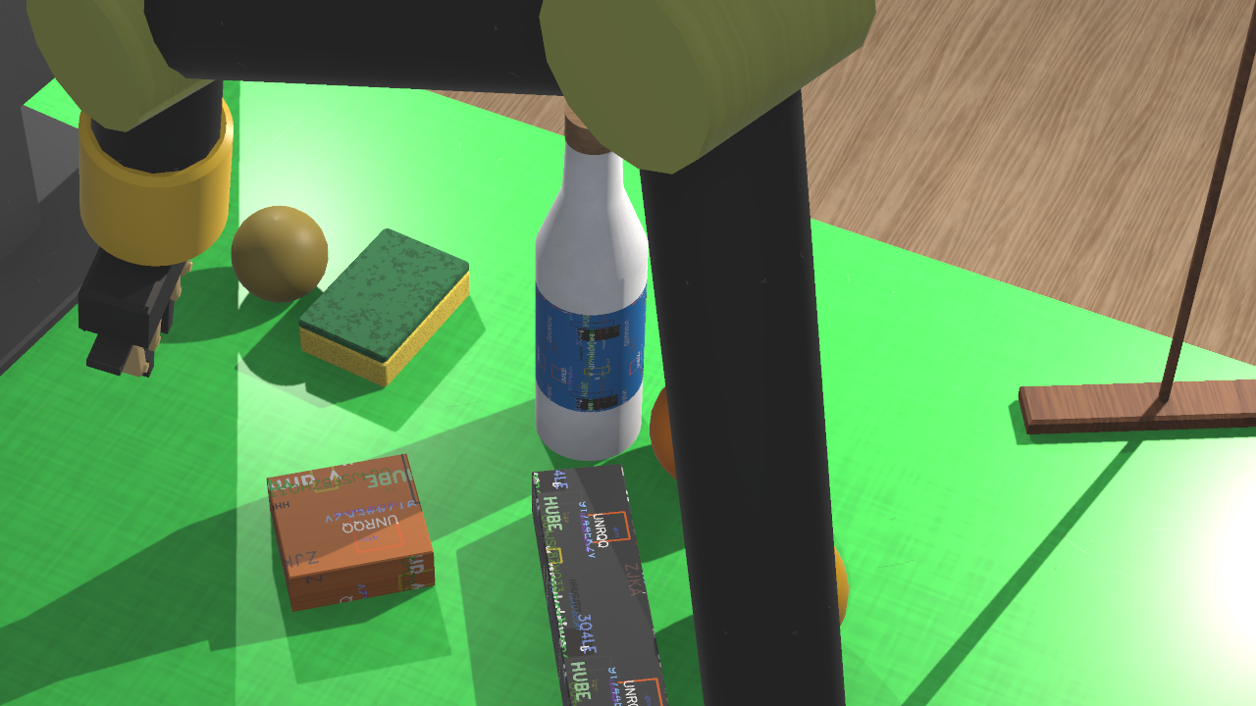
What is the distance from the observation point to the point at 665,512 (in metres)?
1.436

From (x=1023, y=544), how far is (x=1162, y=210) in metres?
1.542

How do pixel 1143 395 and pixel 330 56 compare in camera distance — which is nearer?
pixel 330 56

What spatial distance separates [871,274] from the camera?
1573mm

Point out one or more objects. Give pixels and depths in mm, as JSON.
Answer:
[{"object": "ball", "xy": [279, 254], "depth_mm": 1503}, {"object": "bottle", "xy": [590, 306], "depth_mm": 1375}]

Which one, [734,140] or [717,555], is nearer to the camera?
[734,140]

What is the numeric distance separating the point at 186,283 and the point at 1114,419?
0.548 meters

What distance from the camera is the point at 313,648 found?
1365 mm

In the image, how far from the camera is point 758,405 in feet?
2.742

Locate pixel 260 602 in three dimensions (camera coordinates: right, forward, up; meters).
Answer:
(-0.195, 1.385, -0.132)

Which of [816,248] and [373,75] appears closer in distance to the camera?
[373,75]

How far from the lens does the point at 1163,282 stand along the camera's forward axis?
2.816m

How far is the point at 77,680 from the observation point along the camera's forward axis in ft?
4.418

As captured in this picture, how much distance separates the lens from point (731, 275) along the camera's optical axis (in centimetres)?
80.2

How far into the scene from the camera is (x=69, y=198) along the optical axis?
158.8cm

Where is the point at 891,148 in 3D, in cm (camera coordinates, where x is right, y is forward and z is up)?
(29.8, 296.0, 23.2)

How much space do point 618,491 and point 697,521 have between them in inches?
20.60

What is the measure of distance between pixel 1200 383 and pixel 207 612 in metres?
0.575
